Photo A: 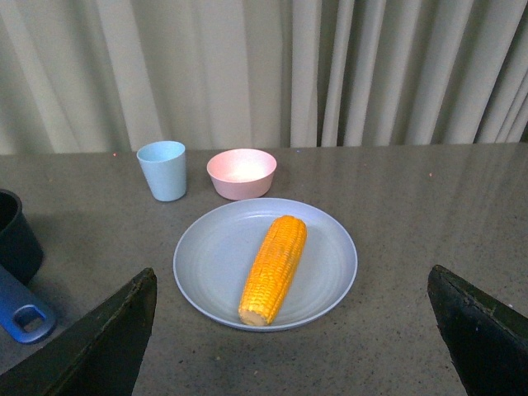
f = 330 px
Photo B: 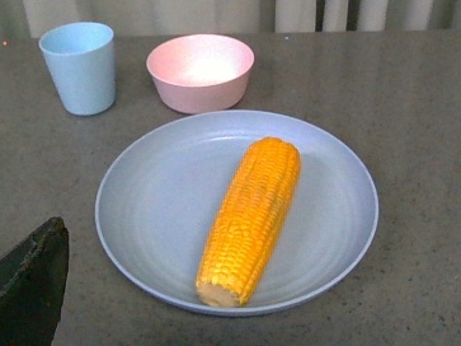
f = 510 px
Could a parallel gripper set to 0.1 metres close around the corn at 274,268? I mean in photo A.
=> yes
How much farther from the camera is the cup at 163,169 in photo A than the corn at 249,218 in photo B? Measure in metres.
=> 0.151
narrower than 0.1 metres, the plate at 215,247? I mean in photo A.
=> no
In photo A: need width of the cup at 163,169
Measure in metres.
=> 0.066
